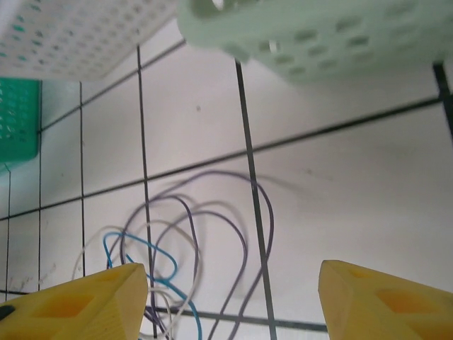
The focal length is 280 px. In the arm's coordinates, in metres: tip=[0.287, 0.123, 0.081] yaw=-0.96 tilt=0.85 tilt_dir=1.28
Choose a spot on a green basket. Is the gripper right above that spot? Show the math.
Green basket: pixel (19, 93)
Spot straight below the gripper: (307, 254)
Offset right in the image ~ -0.335 m
Offset up in the image ~ 0.175 m
Image right, in the arm's axes = (cos(yaw), sin(yaw)) = (cos(-0.96), sin(-0.96)) = (0.574, -0.819)
Image up, in the arm's axes = (-sin(yaw), cos(yaw)) = (0.819, 0.574)
Move = offset right * image right + offset up * image up = -0.335 * (0.574, -0.819) + 0.175 * (0.819, 0.574) = (-0.049, 0.375) m
New position = tip + move = (0.287, 0.123) + (-0.049, 0.375) = (0.238, 0.498) m
Distance to move = sqrt((-0.049)**2 + 0.375**2) = 0.378 m
Lined up (within 0.02 m)? 0.378 >= 0.02, so no
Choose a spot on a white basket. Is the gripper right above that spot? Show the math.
White basket: pixel (65, 39)
Spot straight below the gripper: (307, 254)
Offset right in the image ~ -0.142 m
Offset up in the image ~ 0.148 m
Image right, in the arm's axes = (cos(yaw), sin(yaw)) = (cos(-0.96), sin(-0.96)) = (0.574, -0.819)
Image up, in the arm's axes = (-sin(yaw), cos(yaw)) = (0.819, 0.574)
Move = offset right * image right + offset up * image up = -0.142 * (0.574, -0.819) + 0.148 * (0.819, 0.574) = (0.040, 0.201) m
New position = tip + move = (0.287, 0.123) + (0.040, 0.201) = (0.327, 0.324) m
Distance to move = sqrt(0.040**2 + 0.201**2) = 0.205 m
Lined up (within 0.02 m)? 0.205 >= 0.02, so no
